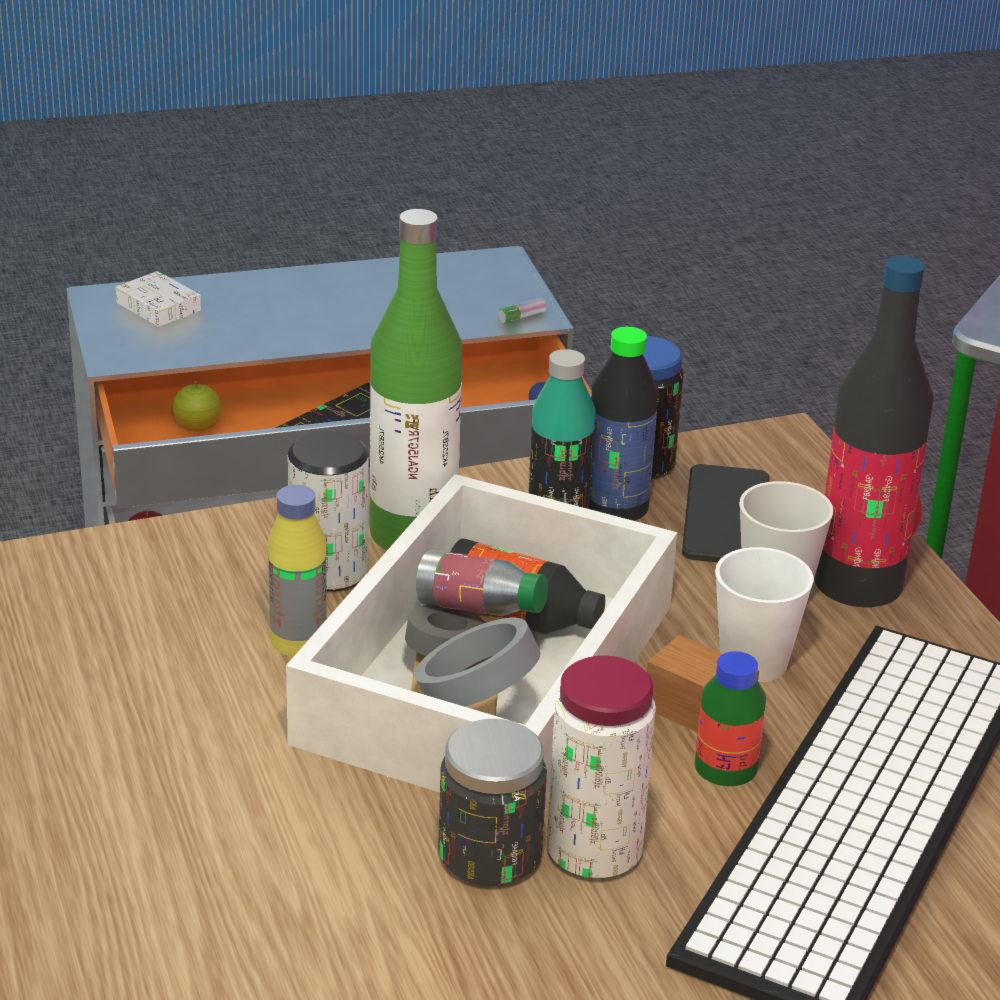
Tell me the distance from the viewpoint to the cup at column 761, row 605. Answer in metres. 1.72 m
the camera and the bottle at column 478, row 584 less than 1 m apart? No
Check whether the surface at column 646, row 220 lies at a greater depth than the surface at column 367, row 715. Yes
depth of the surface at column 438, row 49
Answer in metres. 5.10 m
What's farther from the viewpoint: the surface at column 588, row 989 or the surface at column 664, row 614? The surface at column 664, row 614
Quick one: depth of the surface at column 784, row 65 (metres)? 5.36 m
